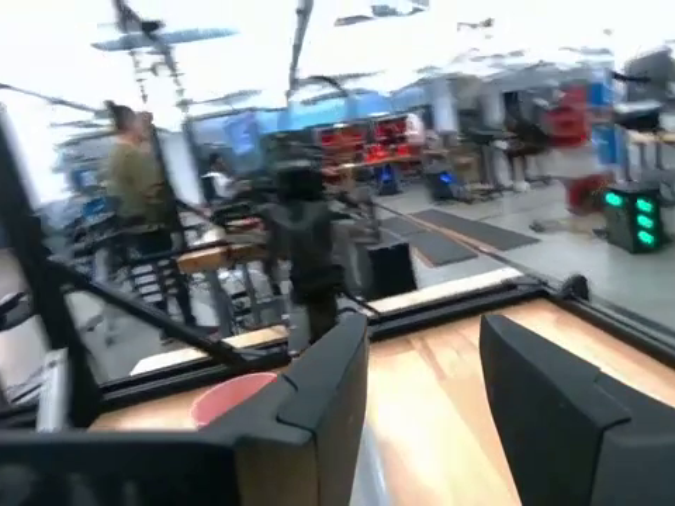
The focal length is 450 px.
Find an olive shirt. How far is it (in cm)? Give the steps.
Position in the image: (134, 182)
Edge pixels: (131, 145), (139, 223)
Size in the image = sqrt((139 - 131)**2 + (223 - 145)**2) = 78 px
Physical size ~ 36.2 cm
Depth = focal length * physical size / size in the image = 450 * 36.2 / 78 = 208.8 cm
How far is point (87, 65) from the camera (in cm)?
363.0
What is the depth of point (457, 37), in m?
5.139
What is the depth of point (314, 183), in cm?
56.9
